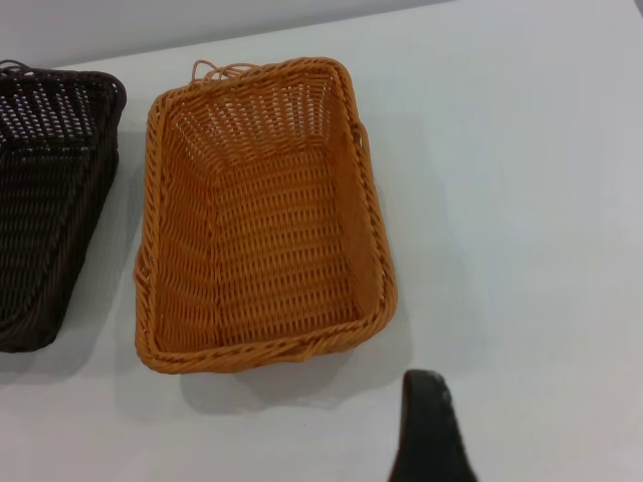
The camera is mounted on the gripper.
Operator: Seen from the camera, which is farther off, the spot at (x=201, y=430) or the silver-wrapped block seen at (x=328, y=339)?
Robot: There isn't a silver-wrapped block in this view.
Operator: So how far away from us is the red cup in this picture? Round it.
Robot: No red cup in view, so I can't say.
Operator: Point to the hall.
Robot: I can't spot any hall.
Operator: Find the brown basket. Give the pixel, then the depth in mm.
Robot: (x=262, y=222), 569 mm
